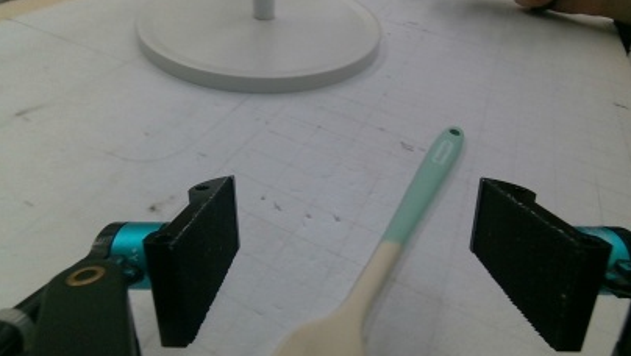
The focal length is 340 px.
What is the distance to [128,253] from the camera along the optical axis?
0.077 meters

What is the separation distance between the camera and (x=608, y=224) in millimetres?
179

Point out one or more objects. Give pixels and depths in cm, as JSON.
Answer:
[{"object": "brush", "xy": [397, 245], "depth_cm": 15.9}]

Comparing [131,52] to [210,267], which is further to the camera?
[131,52]

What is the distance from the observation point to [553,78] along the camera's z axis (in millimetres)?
293

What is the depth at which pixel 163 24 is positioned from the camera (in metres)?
0.277

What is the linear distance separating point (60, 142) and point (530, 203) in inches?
8.82

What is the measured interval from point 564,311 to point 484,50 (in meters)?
0.315

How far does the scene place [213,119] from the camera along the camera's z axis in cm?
21.5

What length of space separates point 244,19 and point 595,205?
0.953ft

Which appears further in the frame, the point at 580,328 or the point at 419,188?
the point at 419,188

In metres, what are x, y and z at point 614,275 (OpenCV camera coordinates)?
(0.063, 0.021, 0.069)

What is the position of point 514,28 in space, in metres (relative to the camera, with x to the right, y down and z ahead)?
(0.219, -0.164, 0.367)

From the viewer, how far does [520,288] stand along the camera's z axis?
0.080m

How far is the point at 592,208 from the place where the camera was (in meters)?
0.186

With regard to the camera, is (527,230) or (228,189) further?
(228,189)

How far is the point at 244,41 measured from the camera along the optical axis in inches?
10.59

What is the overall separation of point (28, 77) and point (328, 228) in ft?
0.754
